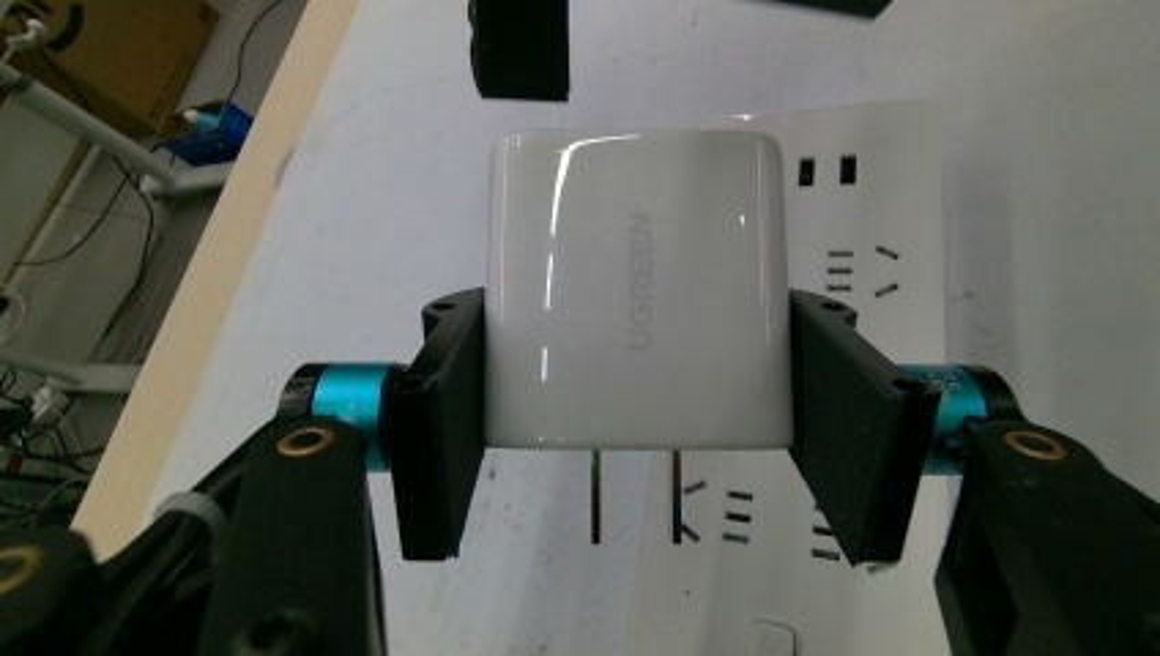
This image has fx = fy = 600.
depth of the white charger block: 3.1 inches
the white charger block span across: 1.6 inches
